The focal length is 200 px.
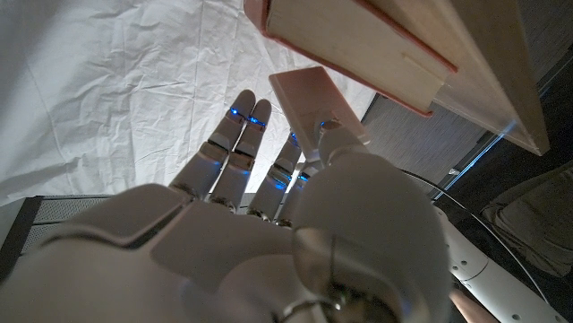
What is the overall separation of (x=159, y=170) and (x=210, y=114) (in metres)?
0.34

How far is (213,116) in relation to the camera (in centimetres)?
84.2

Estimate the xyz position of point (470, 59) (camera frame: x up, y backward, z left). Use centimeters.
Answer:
(6.1, -12.3, -11.7)

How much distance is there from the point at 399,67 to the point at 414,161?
2.15 meters

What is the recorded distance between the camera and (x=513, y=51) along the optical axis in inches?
4.90

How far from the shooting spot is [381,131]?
2167mm

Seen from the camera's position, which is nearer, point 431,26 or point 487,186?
point 431,26

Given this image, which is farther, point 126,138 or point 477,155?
point 477,155

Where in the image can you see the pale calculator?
(308, 99)

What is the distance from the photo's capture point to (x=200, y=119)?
0.83 meters

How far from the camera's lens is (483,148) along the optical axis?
1532 mm

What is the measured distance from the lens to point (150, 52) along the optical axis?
2.064 ft

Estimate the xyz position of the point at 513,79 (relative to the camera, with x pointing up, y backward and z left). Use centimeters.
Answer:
(6.1, -15.1, -17.5)

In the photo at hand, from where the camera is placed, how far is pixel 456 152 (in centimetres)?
167.6

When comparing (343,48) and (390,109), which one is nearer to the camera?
(343,48)

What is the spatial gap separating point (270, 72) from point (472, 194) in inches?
72.30

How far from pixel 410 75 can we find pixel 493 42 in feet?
0.16

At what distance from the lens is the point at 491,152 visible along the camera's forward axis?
149.5 centimetres
